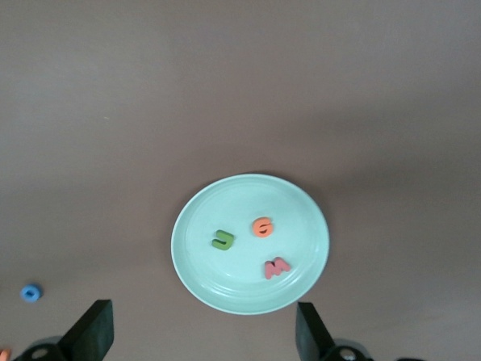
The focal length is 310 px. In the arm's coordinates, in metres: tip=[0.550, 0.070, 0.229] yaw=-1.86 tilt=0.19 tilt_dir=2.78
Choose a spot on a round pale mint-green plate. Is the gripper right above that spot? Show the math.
Round pale mint-green plate: pixel (227, 279)
Spot straight below the gripper: (219, 189)
Offset right in the picture ≈ 0.008 m
Offset up in the picture ≈ -0.131 m
Picture right, in the arm's axes = (cos(yaw), sin(yaw)) = (cos(-1.86), sin(-1.86)) = (-0.285, -0.958)
Picture up, in the arm's axes = (-sin(yaw), cos(yaw)) = (0.958, -0.285)
Move = offset right × picture right + offset up × picture up = 0.008 × (-0.285, -0.958) + (-0.131) × (0.958, -0.285) = (-0.128, 0.030) m
Target = tip + move = (0.550, 0.070) + (-0.128, 0.030) = (0.422, 0.100) m
Length of the move = √((-0.128)² + 0.030²) = 0.131 m
Lined up (within 0.02 m)? 0.131 ≥ 0.02, so no
